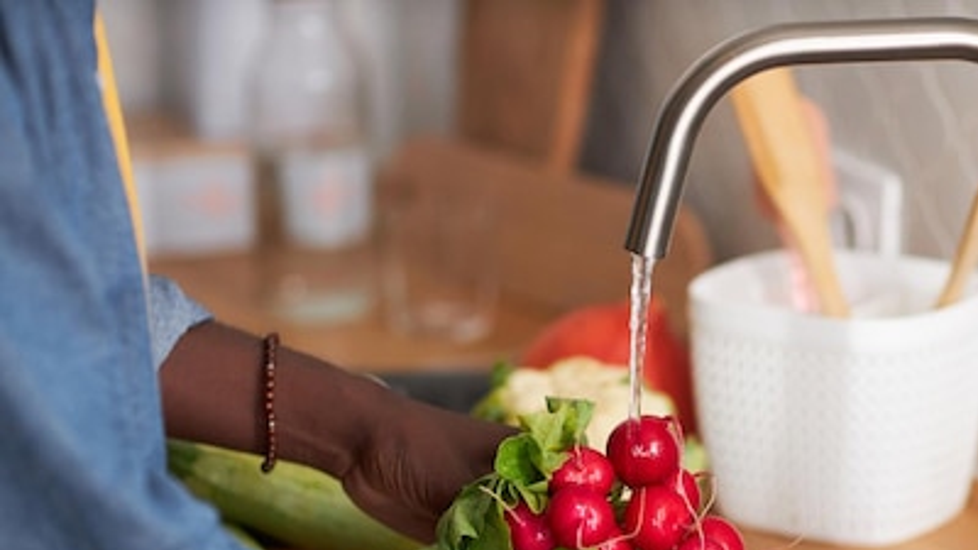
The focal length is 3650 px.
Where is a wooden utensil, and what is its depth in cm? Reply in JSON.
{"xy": [790, 174], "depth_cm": 188.4}
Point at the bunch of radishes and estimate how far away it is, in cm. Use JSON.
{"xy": [641, 534], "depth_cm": 158.4}
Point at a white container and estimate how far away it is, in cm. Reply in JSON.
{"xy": [842, 397], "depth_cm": 186.1}
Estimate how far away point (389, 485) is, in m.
1.686
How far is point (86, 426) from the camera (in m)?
1.353
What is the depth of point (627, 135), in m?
2.371
